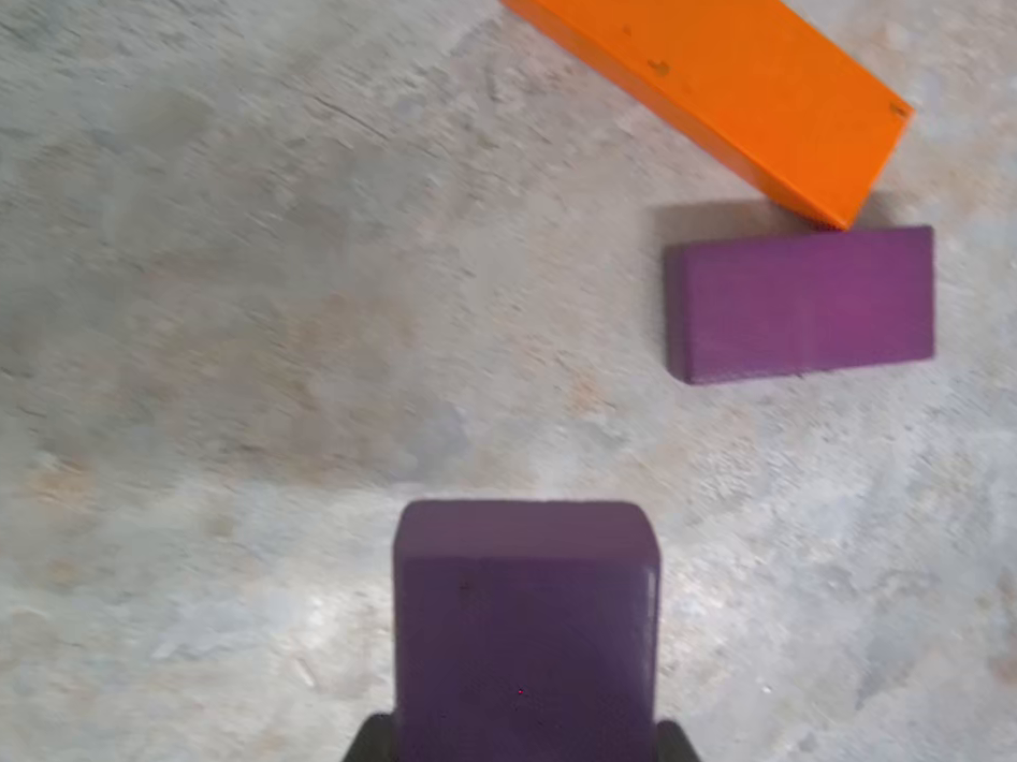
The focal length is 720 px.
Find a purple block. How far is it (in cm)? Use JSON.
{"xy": [529, 586], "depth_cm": 7.5}
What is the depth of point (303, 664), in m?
0.16
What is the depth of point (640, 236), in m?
0.16
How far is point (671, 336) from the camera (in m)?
0.16
